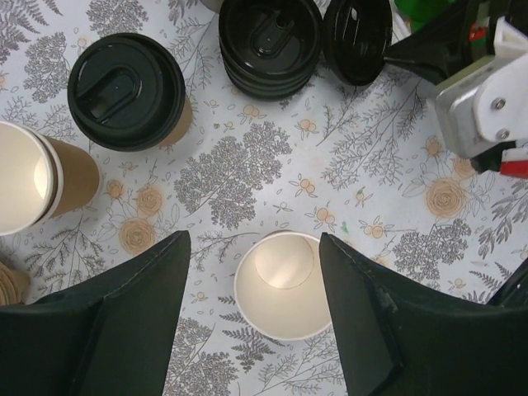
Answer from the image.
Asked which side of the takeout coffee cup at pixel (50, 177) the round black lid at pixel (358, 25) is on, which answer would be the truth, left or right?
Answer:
right
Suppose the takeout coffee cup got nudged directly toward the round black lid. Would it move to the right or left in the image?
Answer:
right
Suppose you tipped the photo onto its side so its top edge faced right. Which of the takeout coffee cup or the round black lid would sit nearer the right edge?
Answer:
the round black lid
